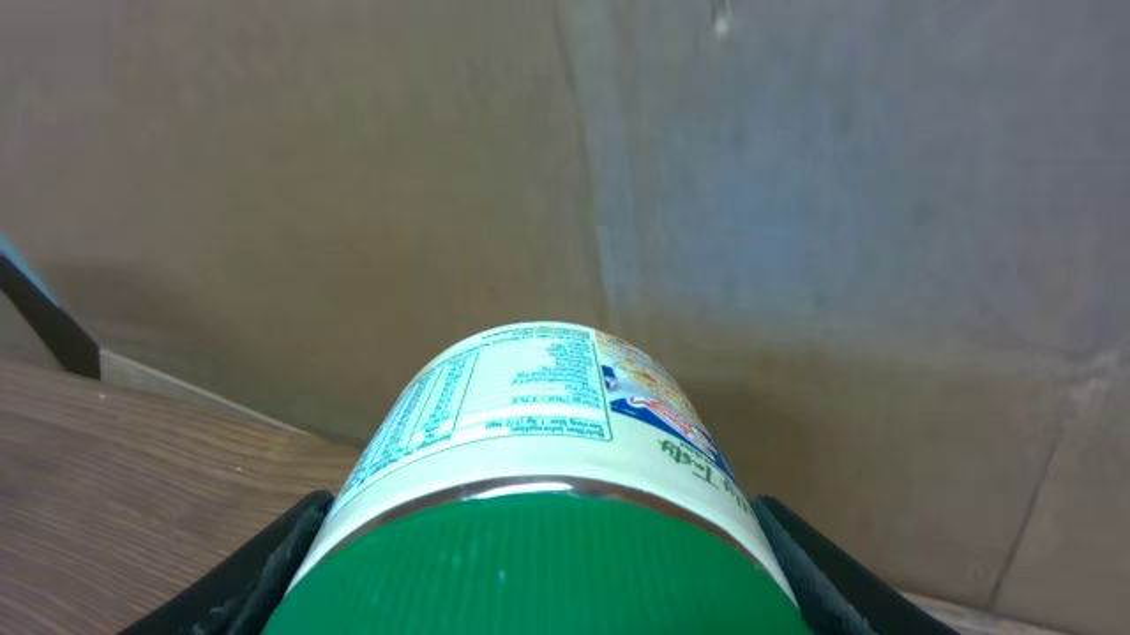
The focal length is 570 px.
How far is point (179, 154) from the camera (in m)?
0.310
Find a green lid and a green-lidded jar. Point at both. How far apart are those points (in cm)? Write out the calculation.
Green lid: pixel (523, 563), depth ≈ 6.0 cm
Green-lidded jar: pixel (539, 514), depth ≈ 6.5 cm
Offset across the image ≈ 0.4 cm
Depth offset = 6.5 - 6.0 = 0.5 cm
Total distance = √(offset across the image² + depth offset²) = √(0.4² + 0.5²) = 0.6 cm
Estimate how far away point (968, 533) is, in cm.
20.5
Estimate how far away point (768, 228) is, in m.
0.177
